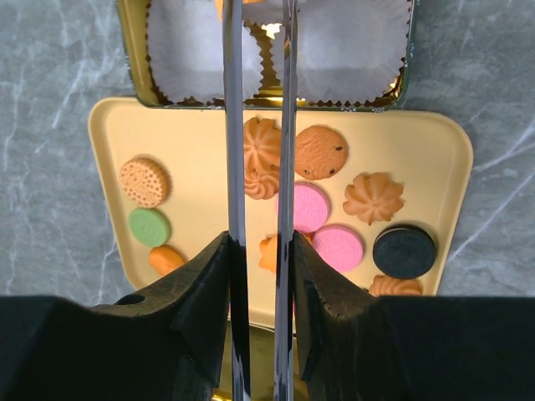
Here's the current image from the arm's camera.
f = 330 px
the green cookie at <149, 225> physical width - 4.4 cm
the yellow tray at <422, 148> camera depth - 22.7 cm
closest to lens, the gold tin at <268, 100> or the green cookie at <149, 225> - the gold tin
